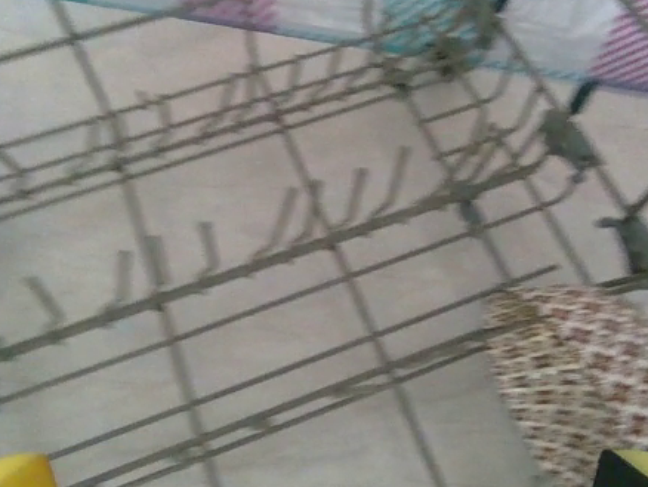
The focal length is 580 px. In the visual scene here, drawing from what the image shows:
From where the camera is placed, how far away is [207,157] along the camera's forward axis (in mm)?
431

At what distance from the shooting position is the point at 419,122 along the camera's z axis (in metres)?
0.441

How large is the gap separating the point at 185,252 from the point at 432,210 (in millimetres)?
174

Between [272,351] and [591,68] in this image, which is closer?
[272,351]

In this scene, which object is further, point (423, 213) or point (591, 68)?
point (591, 68)

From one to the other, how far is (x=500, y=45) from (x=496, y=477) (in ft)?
1.063

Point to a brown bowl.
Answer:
[591,381]

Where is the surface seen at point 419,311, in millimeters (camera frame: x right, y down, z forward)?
(62, 44, 377)

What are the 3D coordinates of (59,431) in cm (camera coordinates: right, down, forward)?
(-15.8, 11.2, 34.0)

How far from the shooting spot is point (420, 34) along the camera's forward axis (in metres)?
0.483

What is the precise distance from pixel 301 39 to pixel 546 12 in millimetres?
193

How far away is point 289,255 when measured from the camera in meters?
0.391

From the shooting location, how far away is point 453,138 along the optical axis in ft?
1.444

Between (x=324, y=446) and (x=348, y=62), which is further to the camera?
(x=348, y=62)

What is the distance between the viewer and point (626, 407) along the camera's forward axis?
21.9 centimetres

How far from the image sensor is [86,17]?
0.498 meters

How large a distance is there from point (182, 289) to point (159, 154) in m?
0.113

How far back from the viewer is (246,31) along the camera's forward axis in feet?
1.611
